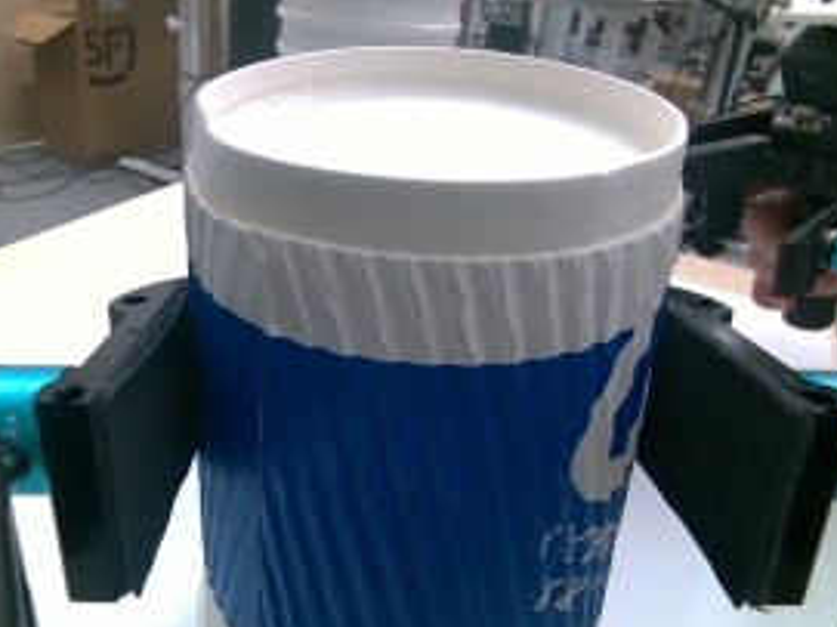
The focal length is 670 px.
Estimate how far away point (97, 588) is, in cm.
7.7
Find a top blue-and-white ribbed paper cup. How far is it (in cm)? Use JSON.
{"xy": [433, 186], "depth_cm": 6.1}
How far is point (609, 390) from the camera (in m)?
0.075
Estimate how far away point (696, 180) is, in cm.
31.6
